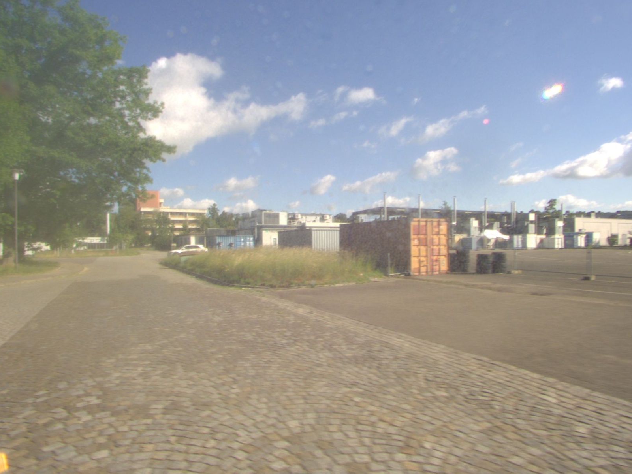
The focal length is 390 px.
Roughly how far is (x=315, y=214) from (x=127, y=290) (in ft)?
154

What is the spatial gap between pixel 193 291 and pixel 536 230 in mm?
83476

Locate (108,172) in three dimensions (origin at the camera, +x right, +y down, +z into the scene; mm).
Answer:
(-13549, -4013, 24759)

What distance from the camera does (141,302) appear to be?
10.1 meters

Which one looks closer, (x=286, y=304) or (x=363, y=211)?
(x=286, y=304)

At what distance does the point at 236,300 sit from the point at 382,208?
175ft

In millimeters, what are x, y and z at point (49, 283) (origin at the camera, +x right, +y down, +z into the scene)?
(-11409, 1899, 16120)

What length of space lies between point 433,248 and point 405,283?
439 cm

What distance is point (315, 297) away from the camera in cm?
1176

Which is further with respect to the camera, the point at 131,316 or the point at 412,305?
the point at 412,305

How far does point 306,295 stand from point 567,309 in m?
6.84

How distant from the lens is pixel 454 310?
904 centimetres

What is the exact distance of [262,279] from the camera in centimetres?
1528

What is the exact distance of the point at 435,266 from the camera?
734 inches

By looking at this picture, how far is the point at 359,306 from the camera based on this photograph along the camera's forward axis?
387 inches

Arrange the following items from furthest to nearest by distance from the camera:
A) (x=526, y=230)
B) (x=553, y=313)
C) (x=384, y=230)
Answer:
(x=526, y=230)
(x=384, y=230)
(x=553, y=313)

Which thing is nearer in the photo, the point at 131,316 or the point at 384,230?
the point at 131,316

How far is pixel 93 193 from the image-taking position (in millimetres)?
28830

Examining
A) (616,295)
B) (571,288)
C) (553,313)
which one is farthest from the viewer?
(571,288)

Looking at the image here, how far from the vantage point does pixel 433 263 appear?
60.9ft

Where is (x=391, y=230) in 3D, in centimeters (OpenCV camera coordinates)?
(367, -32, 1903)

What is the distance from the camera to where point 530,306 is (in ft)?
31.5

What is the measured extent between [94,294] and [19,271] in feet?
38.5
